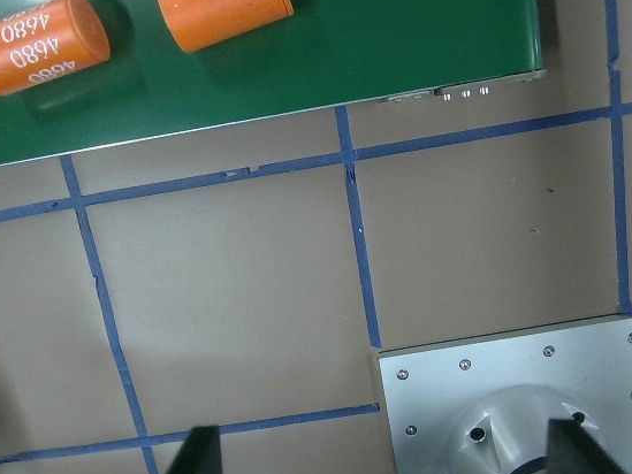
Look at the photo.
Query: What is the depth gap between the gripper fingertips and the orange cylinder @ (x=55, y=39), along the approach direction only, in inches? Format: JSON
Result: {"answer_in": 8.4}
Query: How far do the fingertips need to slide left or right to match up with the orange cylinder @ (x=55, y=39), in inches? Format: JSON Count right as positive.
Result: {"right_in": -7.9}
